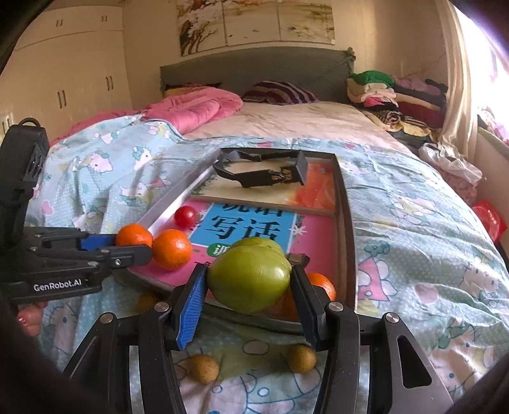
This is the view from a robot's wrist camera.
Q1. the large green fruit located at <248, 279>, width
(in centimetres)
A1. 4.6 cm.

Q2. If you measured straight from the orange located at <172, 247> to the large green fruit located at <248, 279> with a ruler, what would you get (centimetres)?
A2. 9.6 cm.

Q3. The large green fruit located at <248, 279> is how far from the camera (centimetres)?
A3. 9.8 cm.

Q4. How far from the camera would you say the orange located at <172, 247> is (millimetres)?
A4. 164 mm.

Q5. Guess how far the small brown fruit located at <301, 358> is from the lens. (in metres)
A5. 0.106 m.

